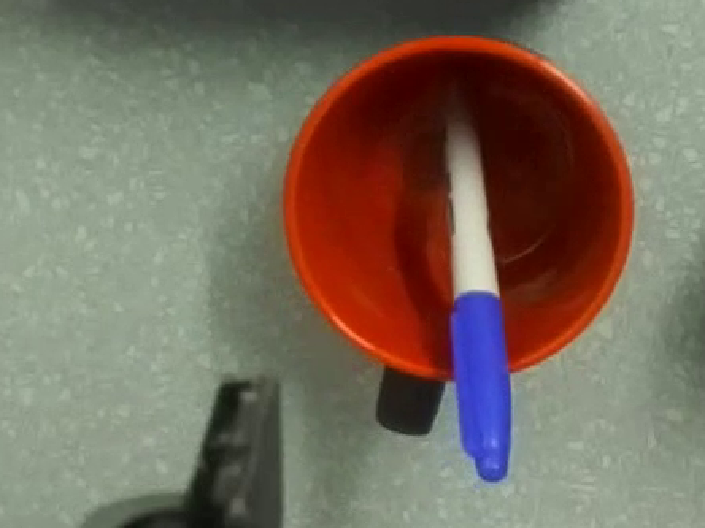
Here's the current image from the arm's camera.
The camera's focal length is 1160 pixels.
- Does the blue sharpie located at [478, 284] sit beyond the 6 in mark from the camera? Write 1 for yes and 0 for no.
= 1
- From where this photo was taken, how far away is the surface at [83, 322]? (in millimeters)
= 417
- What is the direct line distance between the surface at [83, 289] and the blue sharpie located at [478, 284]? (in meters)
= 0.173
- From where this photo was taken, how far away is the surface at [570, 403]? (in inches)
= 15.3
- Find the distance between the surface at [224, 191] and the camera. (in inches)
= 15.6
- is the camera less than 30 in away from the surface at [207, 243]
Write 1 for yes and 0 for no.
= 1
